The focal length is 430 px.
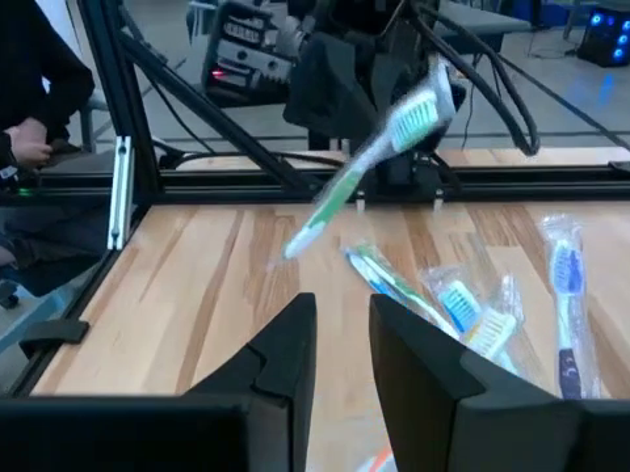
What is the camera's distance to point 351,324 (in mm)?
425

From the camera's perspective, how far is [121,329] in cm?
42.2

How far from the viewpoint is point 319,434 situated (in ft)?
1.083

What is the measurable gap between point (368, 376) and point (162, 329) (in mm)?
208

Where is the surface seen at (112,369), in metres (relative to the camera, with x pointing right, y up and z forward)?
(-0.187, -0.122, 0.383)

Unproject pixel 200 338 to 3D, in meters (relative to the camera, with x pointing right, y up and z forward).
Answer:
(-0.112, -0.101, 0.411)

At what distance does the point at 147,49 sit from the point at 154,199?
8.22 inches

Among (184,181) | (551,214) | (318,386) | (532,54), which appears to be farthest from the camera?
(532,54)

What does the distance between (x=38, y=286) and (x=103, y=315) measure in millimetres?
776

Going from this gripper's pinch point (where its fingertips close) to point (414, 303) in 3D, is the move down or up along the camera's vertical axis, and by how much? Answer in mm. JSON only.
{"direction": "down", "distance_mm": 51}

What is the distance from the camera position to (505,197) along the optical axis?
0.606 m

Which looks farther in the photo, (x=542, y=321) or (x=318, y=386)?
(x=542, y=321)

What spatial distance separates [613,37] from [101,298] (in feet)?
16.430

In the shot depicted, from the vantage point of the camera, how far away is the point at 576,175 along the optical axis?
0.632 metres

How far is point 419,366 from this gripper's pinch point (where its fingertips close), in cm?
4.1

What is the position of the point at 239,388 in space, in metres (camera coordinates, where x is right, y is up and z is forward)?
(-0.011, -0.022, 0.060)

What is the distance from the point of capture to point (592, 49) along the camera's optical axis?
13.739ft

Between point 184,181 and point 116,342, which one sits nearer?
point 116,342

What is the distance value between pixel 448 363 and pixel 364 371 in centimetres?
32.6

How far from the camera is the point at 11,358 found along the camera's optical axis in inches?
54.24

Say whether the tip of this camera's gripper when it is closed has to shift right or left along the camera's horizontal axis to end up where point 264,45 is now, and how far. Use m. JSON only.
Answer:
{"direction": "left", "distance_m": 0.039}

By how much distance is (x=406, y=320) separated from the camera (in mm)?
86

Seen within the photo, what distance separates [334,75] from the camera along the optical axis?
9.93 inches

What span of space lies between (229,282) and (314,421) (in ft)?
0.638

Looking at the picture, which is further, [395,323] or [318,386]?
[318,386]

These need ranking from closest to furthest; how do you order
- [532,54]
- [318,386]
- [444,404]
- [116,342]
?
1. [444,404]
2. [318,386]
3. [116,342]
4. [532,54]

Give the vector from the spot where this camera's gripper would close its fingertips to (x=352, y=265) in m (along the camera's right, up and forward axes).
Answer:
(0.036, -0.016, 0.391)
